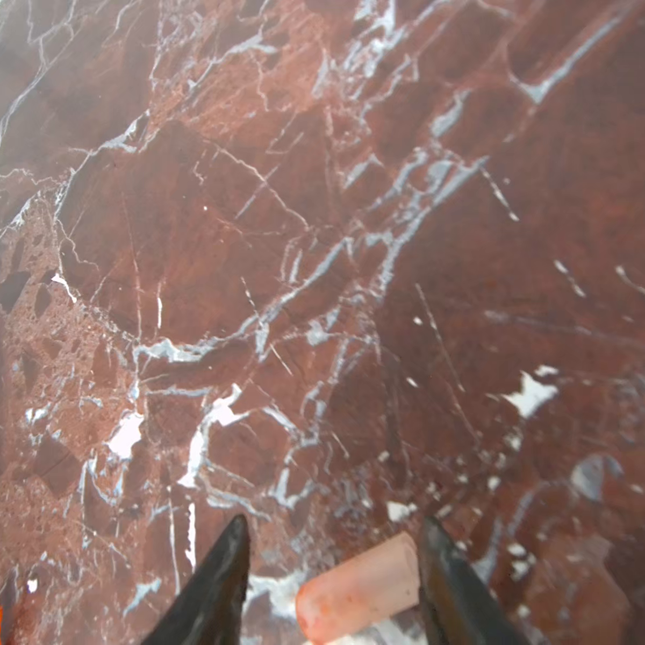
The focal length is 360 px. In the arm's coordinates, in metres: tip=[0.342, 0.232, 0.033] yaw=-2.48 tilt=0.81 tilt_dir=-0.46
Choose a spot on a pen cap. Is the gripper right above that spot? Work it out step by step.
Pen cap: at (358, 586)
Spot straight below the gripper: (354, 513)
Offset right in the picture ~ 0.002 m
Offset up in the picture ~ -0.017 m
Picture right, in the arm's axes = (cos(yaw), sin(yaw)) = (cos(-2.48), sin(-2.48)) = (-0.789, -0.614)
Picture up, in the arm's axes = (-sin(yaw), cos(yaw)) = (0.614, -0.789)
Move = offset right * picture right + offset up * picture up = 0.002 * (-0.789, -0.614) + (-0.017) * (0.614, -0.789) = (-0.012, 0.012) m
New position = tip + move = (0.342, 0.232) + (-0.012, 0.012) = (0.330, 0.244) m
Length of the move = sqrt((-0.012)**2 + 0.012**2) = 0.017 m
Lined up (within 0.02 m)? 0.017 < 0.02, so yes
